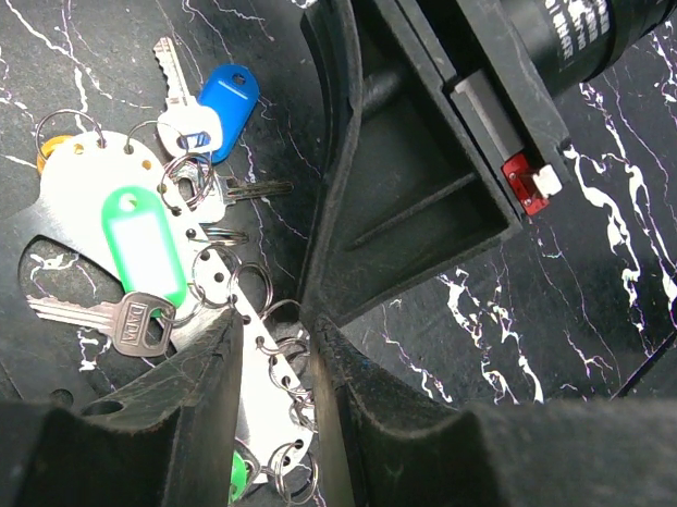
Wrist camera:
Input: Suppose the blue-tagged key at [231, 87] was accidentally set down in the plain silver key at [122, 320]'s spot. To return it, should it go left or right in this view?
Output: Right
Input: To have a horizontal scan of the image reach the plain silver key at [122, 320] only after the blue-tagged key at [231, 87], should it begin at the right or left edge?
Output: Right
Input: Cutting away the image from the top down, is the plain silver key at [122, 320] gone before the blue-tagged key at [231, 87]?
Output: No
Input: Suppose a sheet of paper hides the photo's left half. Would most of the green-tagged key at [135, 223] be hidden?
Output: Yes
